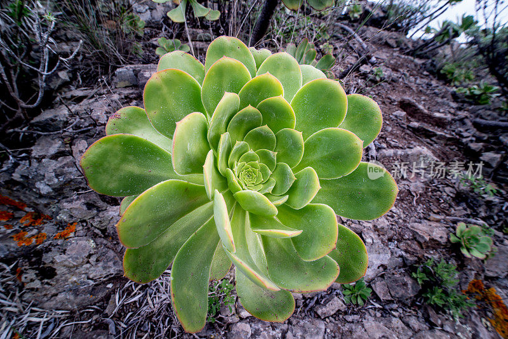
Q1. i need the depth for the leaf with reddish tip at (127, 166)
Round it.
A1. It's roughly 0.21 metres from the lens.

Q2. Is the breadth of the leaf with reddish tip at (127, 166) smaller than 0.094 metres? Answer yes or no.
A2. Yes.

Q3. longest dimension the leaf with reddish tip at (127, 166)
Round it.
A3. It's 0.10 metres long.

